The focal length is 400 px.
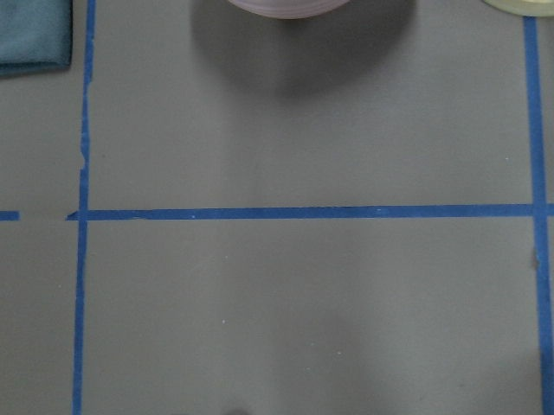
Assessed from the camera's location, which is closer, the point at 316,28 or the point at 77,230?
the point at 316,28

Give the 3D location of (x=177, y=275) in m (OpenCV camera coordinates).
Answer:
(-0.092, 0.063, 0.365)

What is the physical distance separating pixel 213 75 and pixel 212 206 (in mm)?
121

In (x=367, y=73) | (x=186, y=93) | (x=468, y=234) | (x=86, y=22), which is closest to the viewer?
(x=468, y=234)

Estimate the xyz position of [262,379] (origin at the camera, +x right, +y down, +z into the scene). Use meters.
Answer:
(-0.013, 0.149, 0.344)

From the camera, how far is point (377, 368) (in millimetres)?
327

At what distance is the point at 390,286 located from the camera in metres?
0.330

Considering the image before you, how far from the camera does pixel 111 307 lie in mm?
374

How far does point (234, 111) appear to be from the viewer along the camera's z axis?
365 millimetres

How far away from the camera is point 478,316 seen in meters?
0.316

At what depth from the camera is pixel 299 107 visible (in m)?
0.354

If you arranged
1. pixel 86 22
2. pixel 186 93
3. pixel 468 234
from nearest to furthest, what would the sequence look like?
pixel 468 234 → pixel 186 93 → pixel 86 22

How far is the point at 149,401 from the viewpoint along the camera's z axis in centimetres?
36.1

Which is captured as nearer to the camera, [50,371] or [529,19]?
[529,19]

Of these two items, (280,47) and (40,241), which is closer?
(280,47)

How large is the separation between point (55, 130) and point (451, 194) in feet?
1.231

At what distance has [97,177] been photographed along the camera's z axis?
1.266ft

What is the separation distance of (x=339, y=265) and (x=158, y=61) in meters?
0.255

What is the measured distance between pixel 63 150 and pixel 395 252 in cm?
32.9

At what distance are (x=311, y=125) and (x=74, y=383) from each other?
32.6cm

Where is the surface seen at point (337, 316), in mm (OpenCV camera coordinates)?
(50, 93, 336)

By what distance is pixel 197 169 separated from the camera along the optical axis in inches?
14.47

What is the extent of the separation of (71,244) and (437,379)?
0.349 metres
